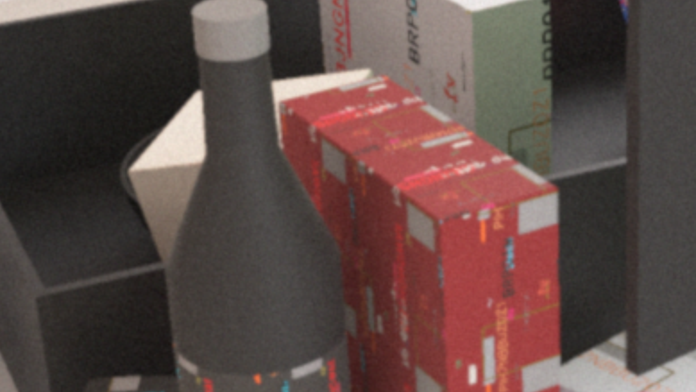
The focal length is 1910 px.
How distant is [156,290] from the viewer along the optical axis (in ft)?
3.200

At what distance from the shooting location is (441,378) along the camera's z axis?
0.817 meters

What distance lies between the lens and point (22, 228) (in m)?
1.291

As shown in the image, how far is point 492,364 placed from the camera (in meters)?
0.820

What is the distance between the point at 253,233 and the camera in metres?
0.795

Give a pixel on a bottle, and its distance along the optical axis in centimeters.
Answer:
[262, 366], 81.0 centimeters

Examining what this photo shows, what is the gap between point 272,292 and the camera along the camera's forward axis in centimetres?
79.7

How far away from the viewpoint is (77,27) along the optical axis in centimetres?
132.7

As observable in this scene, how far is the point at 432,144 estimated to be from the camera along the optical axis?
0.848m
